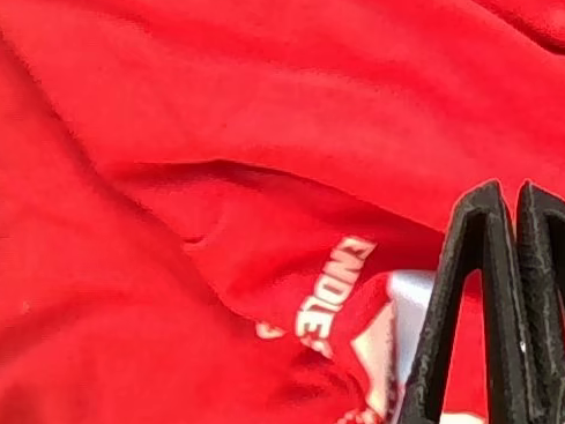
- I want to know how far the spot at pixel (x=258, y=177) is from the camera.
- about 26.7 cm
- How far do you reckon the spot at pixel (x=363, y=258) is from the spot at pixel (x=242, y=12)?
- about 9.3 cm
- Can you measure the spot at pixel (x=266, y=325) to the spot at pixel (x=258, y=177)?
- about 5.2 cm
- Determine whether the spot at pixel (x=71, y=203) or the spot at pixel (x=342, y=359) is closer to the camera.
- the spot at pixel (x=342, y=359)
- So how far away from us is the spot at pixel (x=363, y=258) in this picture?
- about 26.2 cm
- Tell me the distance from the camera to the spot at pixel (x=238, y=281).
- about 27.0 cm
